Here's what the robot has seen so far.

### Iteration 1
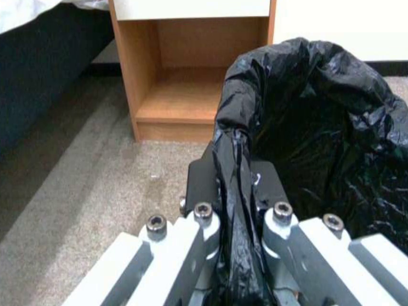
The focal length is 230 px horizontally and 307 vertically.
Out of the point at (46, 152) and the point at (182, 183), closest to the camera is the point at (182, 183).

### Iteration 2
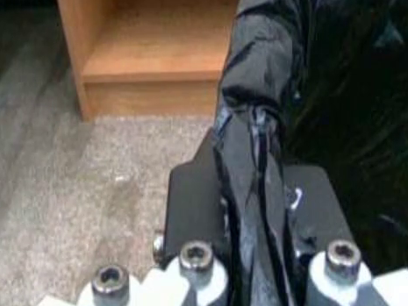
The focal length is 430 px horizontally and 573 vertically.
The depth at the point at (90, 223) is 59.5 cm.
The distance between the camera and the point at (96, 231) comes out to 58.7 cm.

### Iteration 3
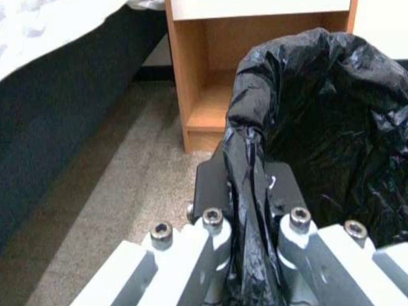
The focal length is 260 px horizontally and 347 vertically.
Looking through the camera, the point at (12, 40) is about 27.5 cm away.
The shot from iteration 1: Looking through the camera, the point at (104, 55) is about 105.2 cm away.

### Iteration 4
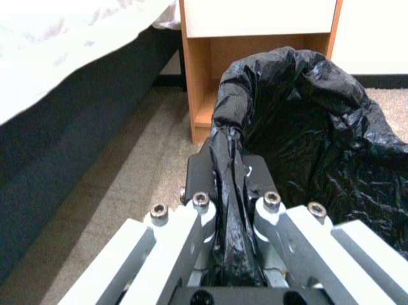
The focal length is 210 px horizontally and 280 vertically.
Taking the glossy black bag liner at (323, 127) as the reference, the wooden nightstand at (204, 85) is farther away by 62.2 cm.

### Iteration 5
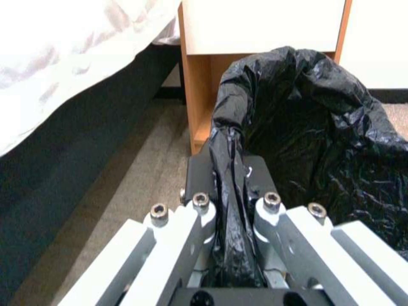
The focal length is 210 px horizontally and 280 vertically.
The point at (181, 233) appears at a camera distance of 7.9 cm.
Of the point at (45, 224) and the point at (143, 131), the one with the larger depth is the point at (143, 131).
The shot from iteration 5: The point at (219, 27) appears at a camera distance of 52.0 cm.
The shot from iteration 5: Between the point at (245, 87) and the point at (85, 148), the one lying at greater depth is the point at (85, 148).
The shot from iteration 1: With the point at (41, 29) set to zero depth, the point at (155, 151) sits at 24.6 cm.
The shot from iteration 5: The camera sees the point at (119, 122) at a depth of 45.8 cm.
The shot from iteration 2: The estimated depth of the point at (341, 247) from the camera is 9.4 cm.
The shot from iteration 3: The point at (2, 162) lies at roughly 31.5 cm from the camera.
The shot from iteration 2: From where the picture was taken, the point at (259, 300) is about 9.1 cm away.
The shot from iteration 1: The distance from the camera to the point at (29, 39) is 43.7 cm.
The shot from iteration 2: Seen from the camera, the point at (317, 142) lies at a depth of 18.6 cm.
